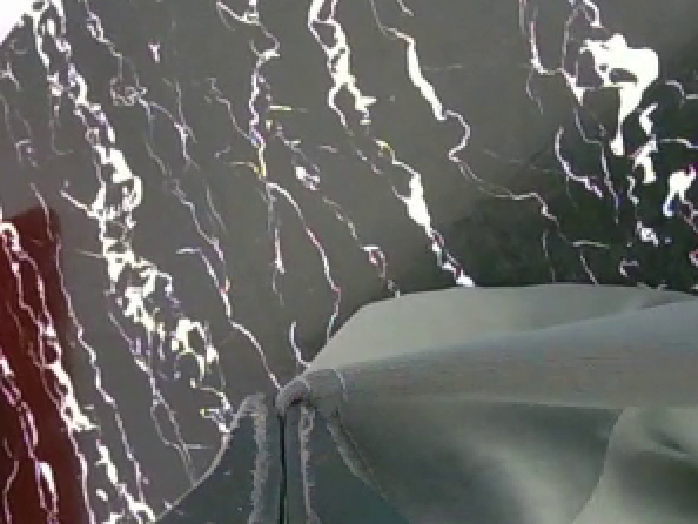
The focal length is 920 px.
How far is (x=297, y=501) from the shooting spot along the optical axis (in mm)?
100

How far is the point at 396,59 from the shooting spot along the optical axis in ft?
1.70

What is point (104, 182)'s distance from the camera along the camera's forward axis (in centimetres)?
65.9

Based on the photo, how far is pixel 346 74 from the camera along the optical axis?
537mm

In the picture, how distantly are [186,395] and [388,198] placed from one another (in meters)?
0.19

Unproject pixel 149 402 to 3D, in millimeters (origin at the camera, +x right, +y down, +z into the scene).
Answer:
(-136, 96, 616)

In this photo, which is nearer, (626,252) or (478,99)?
(626,252)

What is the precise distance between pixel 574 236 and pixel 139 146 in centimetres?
32.4

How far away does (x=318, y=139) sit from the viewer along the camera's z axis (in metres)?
0.55

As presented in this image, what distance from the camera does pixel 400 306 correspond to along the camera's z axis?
0.50m

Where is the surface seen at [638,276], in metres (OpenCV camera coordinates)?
(0.132, 0.007, 0.430)

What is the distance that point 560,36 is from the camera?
46.1cm

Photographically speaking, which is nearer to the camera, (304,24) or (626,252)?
(626,252)

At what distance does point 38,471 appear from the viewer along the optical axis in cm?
68.2

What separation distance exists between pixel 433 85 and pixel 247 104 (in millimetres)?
134

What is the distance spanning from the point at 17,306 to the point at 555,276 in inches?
17.54

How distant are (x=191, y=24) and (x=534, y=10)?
248mm

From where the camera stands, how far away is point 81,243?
671 mm

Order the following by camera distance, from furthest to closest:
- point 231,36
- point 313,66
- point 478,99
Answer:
point 231,36
point 313,66
point 478,99

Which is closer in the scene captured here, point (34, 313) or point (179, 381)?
point (179, 381)

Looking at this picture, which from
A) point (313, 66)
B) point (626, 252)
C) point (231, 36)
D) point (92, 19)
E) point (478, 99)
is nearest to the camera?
point (626, 252)

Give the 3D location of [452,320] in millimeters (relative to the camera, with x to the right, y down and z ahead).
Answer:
(53, 31, 481)

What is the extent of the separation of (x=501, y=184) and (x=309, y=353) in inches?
5.95
